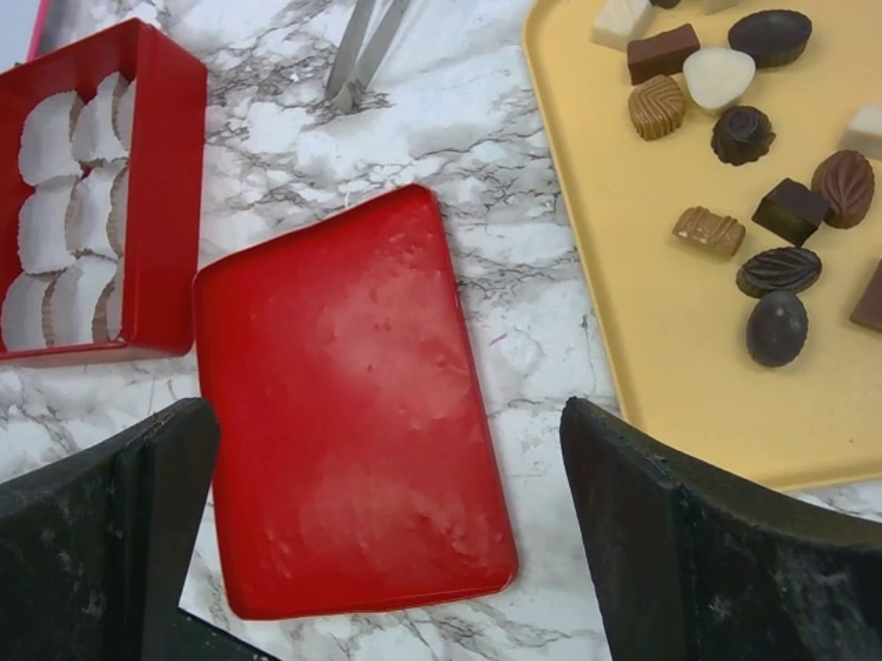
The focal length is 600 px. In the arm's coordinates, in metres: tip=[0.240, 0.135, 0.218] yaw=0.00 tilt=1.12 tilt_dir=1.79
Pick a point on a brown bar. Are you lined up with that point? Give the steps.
Brown bar: at (658, 54)
Spot straight below the gripper: (556, 433)
Offset right in the picture ≈ 0.071 m
Offset up in the picture ≈ 0.196 m
Picture right, in the arm's axes = (cos(yaw), sin(yaw)) = (cos(0.00), sin(0.00)) = (1.000, 0.000)
Picture up, in the arm's axes = (-sin(yaw), cos(yaw)) = (0.000, 1.000)
Move = offset right × picture right + offset up × picture up = 0.071 × (1.000, 0.000) + 0.196 × (0.000, 1.000) = (0.071, 0.196) m
Target = tip + move = (0.240, 0.135) + (0.071, 0.196) = (0.311, 0.331) m
Length of the move = √(0.071² + 0.196²) = 0.208 m
Lined up (within 0.02 m)? 0.208 ≥ 0.02, so no
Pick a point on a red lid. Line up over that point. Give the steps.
Red lid: at (361, 501)
Spot straight below the gripper: (556, 433)
Offset right in the picture ≈ -0.123 m
Offset up in the picture ≈ -0.039 m
Picture right, in the arm's axes = (cos(yaw), sin(yaw)) = (cos(0.00), sin(0.00)) = (1.000, 0.000)
Picture up, in the arm's axes = (-sin(yaw), cos(yaw)) = (0.000, 1.000)
Move = offset right × picture right + offset up × picture up = -0.123 × (1.000, 0.000) + (-0.039) × (0.000, 1.000) = (-0.123, -0.039) m
Target = tip + move = (0.240, 0.135) + (-0.123, -0.039) = (0.117, 0.096) m
Length of the move = √((-0.123)² + (-0.039)²) = 0.129 m
Lined up before the move (within 0.02 m)? 0.129 ≥ 0.02, so no
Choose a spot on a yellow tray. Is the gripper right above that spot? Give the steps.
Yellow tray: at (873, 412)
Spot straight below the gripper: (556, 433)
Offset right in the picture ≈ 0.145 m
Offset up in the picture ≈ 0.005 m
Picture right, in the arm's axes = (cos(yaw), sin(yaw)) = (cos(0.00), sin(0.00)) = (1.000, 0.000)
Picture up, in the arm's axes = (-sin(yaw), cos(yaw)) = (0.000, 1.000)
Move = offset right × picture right + offset up × picture up = 0.145 × (1.000, 0.000) + 0.005 × (0.000, 1.000) = (0.145, 0.005) m
Target = tip + move = (0.240, 0.135) + (0.145, 0.005) = (0.385, 0.140) m
Length of the move = √(0.145² + 0.005²) = 0.145 m
Lined up (within 0.02 m)? 0.145 ≥ 0.02, so no
